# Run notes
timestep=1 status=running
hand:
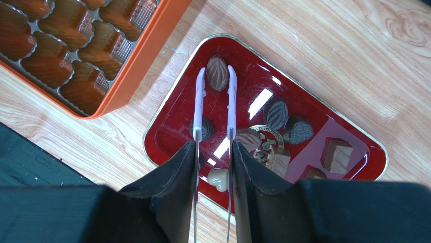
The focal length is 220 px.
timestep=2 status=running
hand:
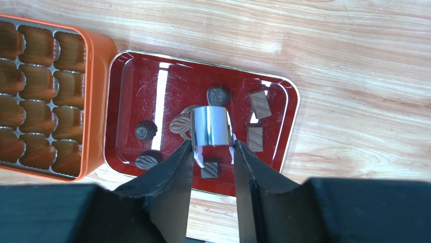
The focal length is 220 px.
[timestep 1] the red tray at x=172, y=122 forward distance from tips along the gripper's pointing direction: 80 millimeters
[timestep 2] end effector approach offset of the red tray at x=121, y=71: 149 millimeters
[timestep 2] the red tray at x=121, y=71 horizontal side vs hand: left
